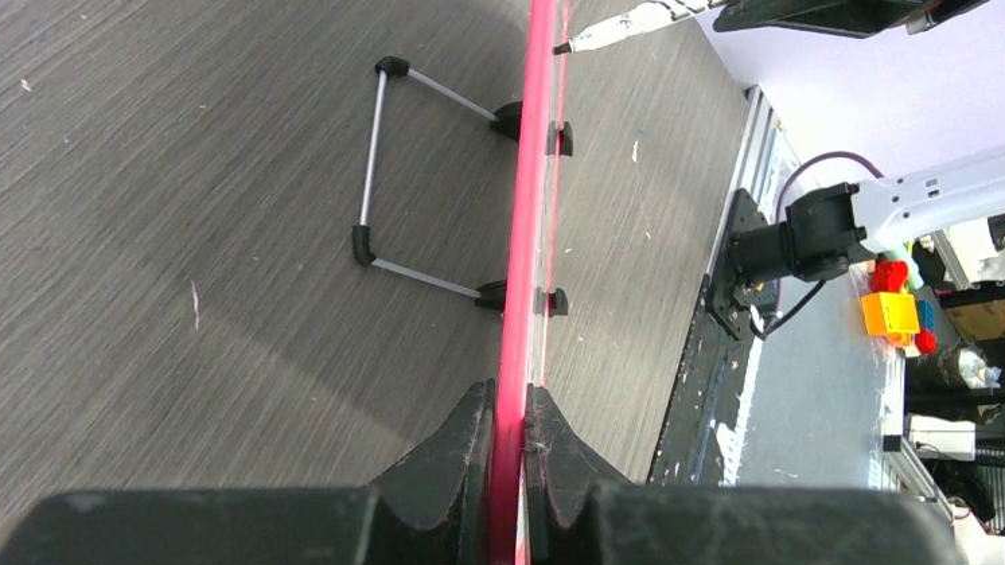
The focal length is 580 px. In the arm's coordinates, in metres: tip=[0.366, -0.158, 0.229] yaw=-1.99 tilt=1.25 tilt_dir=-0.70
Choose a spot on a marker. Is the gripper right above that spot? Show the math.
Marker: pixel (611, 30)
Going straight down, the gripper lands at: (257, 445)
Offset right in the picture ≈ 0.046 m
Offset up in the picture ≈ 0.139 m
Picture right, in the arm's axes = (cos(yaw), sin(yaw)) = (cos(-1.99), sin(-1.99)) = (-0.407, -0.913)
Picture up, in the arm's axes = (-sin(yaw), cos(yaw)) = (0.913, -0.407)
Move = offset right · picture right + offset up · picture up = 0.046 · (-0.407, -0.913) + 0.139 · (0.913, -0.407) = (0.108, -0.099) m
Target = tip + move = (0.366, -0.158) + (0.108, -0.099) = (0.474, -0.257) m
Distance to move = √(0.108² + (-0.099)²) = 0.147 m
Lined up (within 0.02 m)? 0.147 ≥ 0.02, so no
